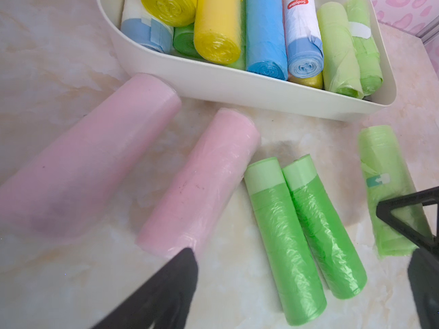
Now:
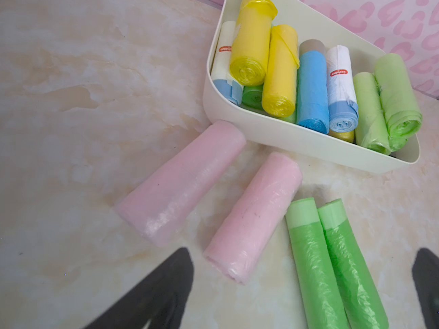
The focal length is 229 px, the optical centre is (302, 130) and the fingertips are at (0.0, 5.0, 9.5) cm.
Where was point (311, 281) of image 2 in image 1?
[278, 249]
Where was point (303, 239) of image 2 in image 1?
[265, 205]
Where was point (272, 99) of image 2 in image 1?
[206, 39]
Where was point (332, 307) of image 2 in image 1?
[303, 273]
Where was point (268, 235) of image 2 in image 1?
[218, 208]
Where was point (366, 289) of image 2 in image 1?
[341, 246]
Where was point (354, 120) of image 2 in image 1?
[319, 61]
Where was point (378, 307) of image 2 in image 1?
[355, 262]
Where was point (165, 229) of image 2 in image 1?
[71, 221]
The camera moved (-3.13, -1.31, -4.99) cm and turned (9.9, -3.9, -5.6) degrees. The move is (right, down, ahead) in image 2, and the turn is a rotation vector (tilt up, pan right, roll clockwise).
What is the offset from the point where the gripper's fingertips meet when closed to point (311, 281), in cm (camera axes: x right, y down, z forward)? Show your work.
Same point in image 1: (278, 249)
Lens distortion: small
Corrected for the turn = (278, 249) rotated by (-9.9, 3.9, 5.6) degrees = (277, 301)
Parallax in x = 277 − 311 = -34 px
Pixels from centre = 277 − 302 = -25 px
Depth = (focal length × move right − pixels from centre × move ahead) ÷ parallax = (229 × (-3.13) − (-25) × (-4.99)) ÷ (-34) = (-716.77 − 124.75) ÷ (-34) = -841.52 ÷ (-34) = 24.8 cm
Right of the camera ≈ 1.0 cm
Down from the camera ≈ 15.3 cm
Offset = (right, down, depth) − fingertips = (1.0, 15.3, 24.8) − (0.0, 5.0, 9.5) = (1.0, 10.3, 15.3) cm
Between the fingers? no
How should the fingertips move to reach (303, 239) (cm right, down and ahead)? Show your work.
Same point in image 1: (265, 205)
Lens distortion: small
Corrected for the turn = (265, 205) rotated by (-9.9, 3.9, 5.6) degrees = (269, 247)
Parallax in x = 269 − 303 = -34 px
Pixels from centre = 269 − 302 = -33 px
Depth = (focal length × move right − pixels from centre × move ahead) ÷ parallax = (229 × (-3.13) − (-33) × (-4.99)) ÷ (-34) = (-716.77 − 164.67) ÷ (-34) = -881.44 ÷ (-34) = 25.9 cm
Right of the camera ≈ 0.1 cm
Down from the camera ≈ 11.5 cm
Offset = (right, down, depth) − fingertips = (0.1, 11.5, 25.9) − (0.0, 5.0, 9.5) = (0.1, 6.5, 16.4) cm
Between the fingers? no
